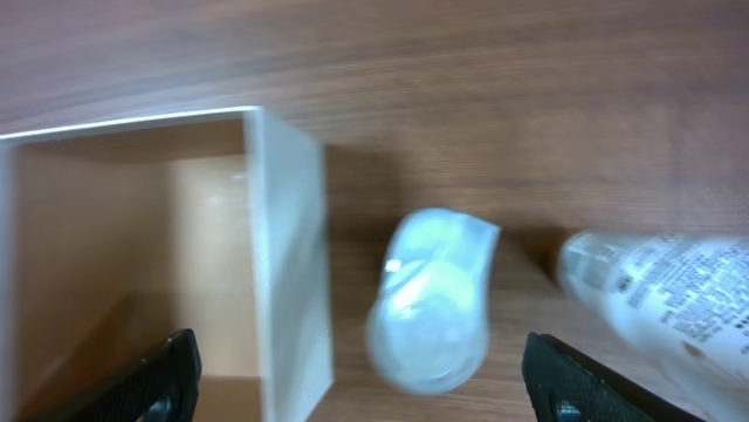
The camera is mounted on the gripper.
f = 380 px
> Compute the lateral displacement of the box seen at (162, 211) from the center of the fingertips. (in cm)
left: 17.9
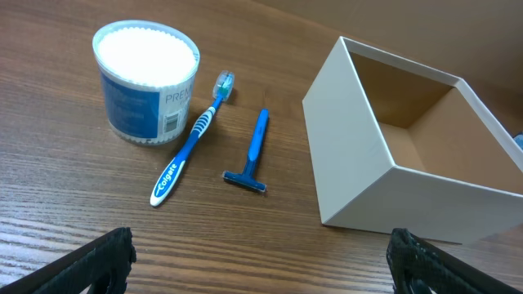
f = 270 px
> Compute the lateral displacement of the box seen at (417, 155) from the center of the fingertips. (in cm)
right: 22.4
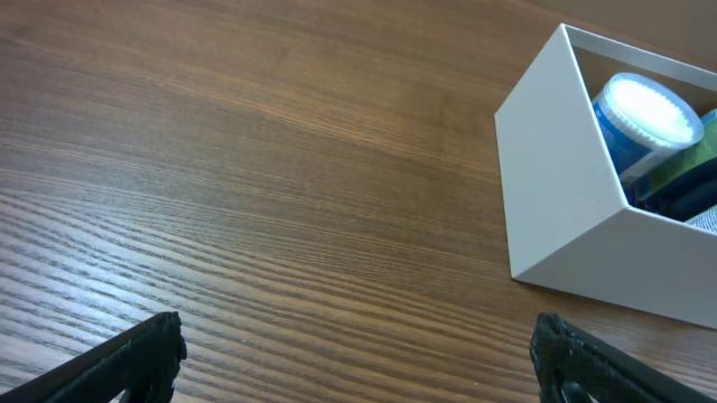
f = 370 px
> Compute the lateral displacement of the box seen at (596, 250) from the center of the fingertips. (in cm)
right: 14.4
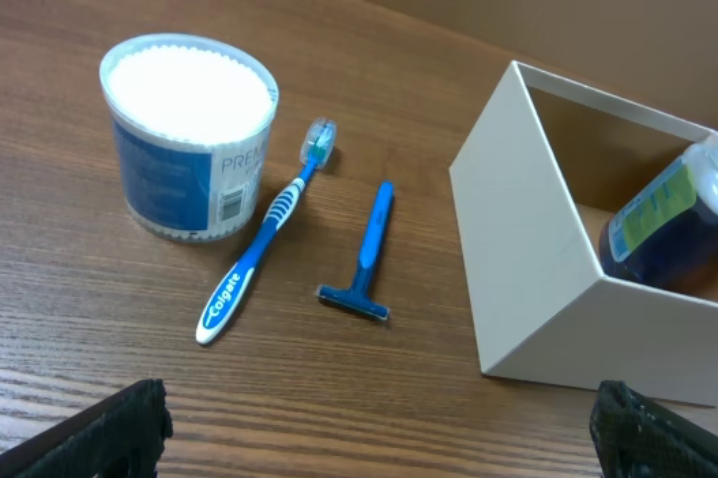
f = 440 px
> Compute the lateral displacement of the box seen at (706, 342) from the center of the fingertips. (in cm)
right: 16.7
